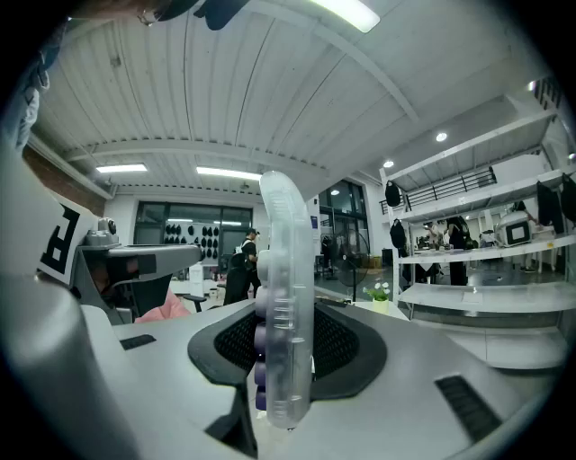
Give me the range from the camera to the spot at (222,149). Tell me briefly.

The range from the camera to the spot at (222,149) is 186.5 centimetres.

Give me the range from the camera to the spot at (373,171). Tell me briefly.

The range from the camera to the spot at (373,171) is 599.2 centimetres.

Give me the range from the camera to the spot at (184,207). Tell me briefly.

The range from the camera to the spot at (184,207) is 337.5 centimetres.

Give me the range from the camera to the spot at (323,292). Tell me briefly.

The range from the camera to the spot at (323,292) is 278.5 centimetres.

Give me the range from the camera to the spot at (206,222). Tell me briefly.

The range from the camera to the spot at (206,222) is 358.4 centimetres.

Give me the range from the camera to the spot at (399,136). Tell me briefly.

The range from the camera to the spot at (399,136) is 141.2 centimetres.

